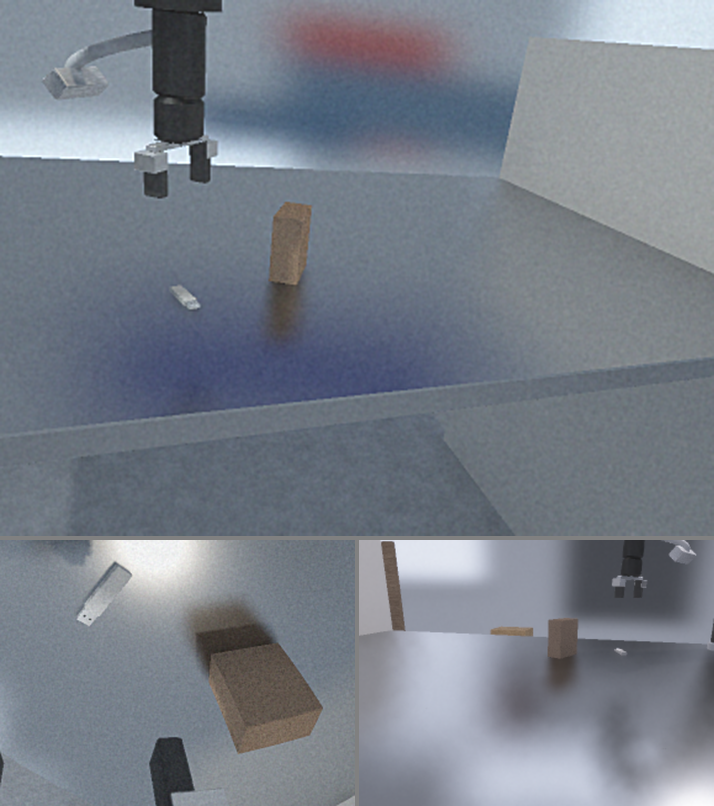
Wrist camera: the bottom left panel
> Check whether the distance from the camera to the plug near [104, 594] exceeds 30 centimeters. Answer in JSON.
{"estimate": false}
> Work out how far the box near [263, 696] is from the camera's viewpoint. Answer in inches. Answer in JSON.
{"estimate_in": 10.0}
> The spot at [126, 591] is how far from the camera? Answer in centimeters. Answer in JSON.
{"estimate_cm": 23.1}
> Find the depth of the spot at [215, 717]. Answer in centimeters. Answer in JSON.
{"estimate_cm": 36.2}
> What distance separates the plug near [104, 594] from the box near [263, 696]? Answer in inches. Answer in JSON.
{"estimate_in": 5.9}
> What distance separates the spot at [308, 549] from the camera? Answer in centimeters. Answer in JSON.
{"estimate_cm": 24.6}
